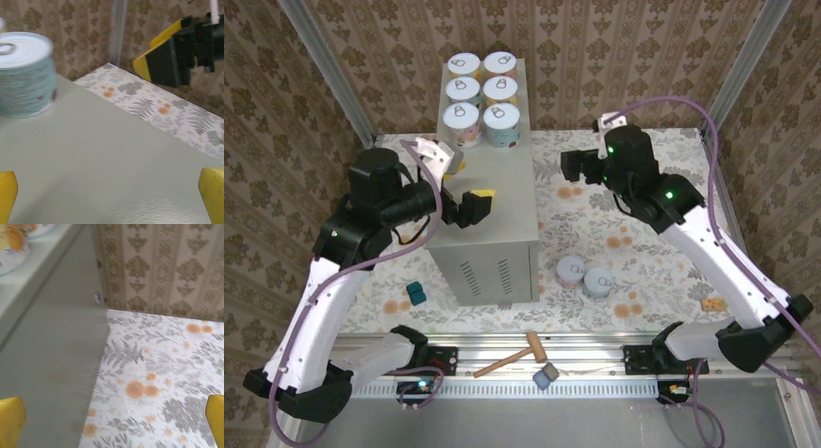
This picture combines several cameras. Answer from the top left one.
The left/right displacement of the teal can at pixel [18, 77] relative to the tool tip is 79 mm to the left.
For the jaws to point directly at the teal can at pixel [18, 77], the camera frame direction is up.
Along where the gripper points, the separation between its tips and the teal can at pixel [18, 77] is 90 mm.
